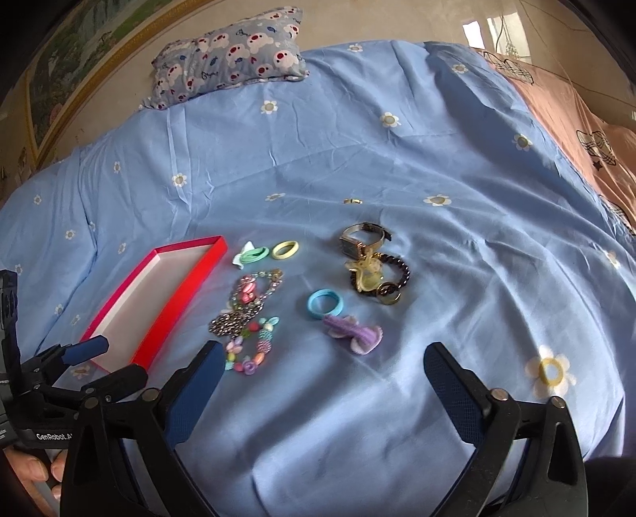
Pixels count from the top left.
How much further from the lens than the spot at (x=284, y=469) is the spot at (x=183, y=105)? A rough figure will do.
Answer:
roughly 419 mm
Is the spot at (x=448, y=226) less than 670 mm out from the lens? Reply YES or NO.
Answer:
YES
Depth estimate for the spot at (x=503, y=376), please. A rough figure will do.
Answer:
roughly 127 mm
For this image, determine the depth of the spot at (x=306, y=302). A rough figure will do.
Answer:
roughly 247 mm
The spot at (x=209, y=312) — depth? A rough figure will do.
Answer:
roughly 276 mm
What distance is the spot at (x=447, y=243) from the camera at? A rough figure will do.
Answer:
roughly 257 mm
